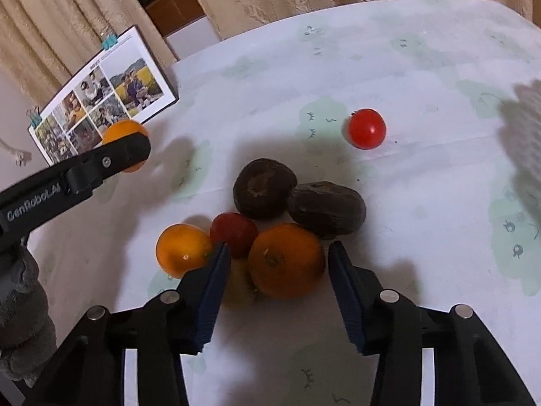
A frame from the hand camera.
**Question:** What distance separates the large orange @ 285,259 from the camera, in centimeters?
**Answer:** 11.1

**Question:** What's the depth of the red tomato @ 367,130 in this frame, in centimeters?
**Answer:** 15.7

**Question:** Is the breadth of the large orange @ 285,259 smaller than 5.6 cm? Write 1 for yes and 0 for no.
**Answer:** 1

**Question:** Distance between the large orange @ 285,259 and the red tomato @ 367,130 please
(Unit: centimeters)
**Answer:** 9.9

